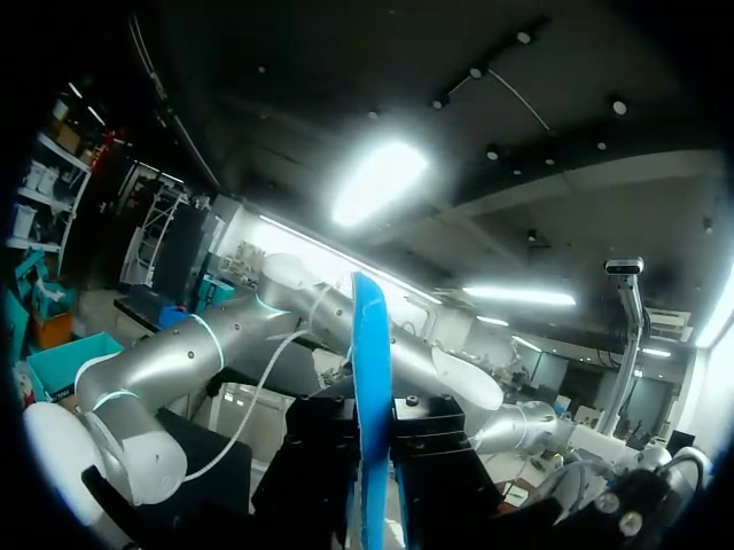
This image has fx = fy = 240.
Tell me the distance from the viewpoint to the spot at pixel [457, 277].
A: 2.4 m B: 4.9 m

B

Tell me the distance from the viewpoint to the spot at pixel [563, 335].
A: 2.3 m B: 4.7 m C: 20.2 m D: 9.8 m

B

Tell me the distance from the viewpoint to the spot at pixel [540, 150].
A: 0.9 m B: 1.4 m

B

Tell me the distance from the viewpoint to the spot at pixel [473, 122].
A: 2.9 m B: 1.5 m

B

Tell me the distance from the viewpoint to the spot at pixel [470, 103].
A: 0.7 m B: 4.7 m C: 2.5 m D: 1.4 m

D

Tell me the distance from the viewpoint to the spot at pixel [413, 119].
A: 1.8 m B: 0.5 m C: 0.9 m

A

